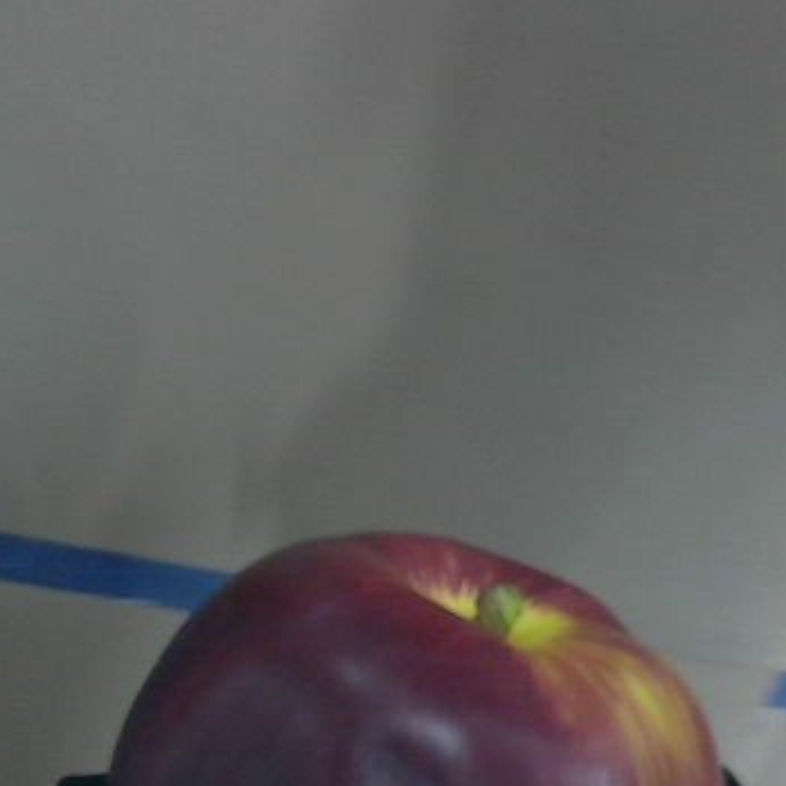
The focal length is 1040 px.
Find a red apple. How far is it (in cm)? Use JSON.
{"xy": [402, 751], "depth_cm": 13.5}
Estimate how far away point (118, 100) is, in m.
0.201
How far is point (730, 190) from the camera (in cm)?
22.6
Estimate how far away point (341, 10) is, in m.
0.204
